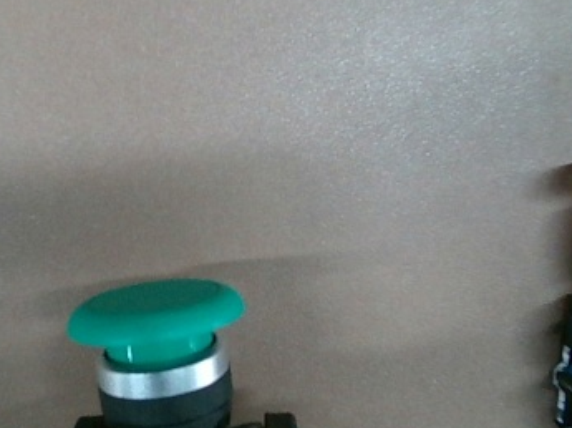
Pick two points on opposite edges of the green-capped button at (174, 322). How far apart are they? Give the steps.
Actual size ≈ 3.6 cm
Opposite edges: (72, 337), (243, 313)
Size in pixels = √((243 - 72)² + (337 - 313)²) = 173 px
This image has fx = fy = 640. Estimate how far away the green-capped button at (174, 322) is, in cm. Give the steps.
Distance = focal length × actual size / size in pixels = 640 × 3.6 / 173 = 13.3 cm
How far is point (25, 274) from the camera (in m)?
0.17
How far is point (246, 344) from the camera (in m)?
0.18
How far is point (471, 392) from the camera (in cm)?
18.1
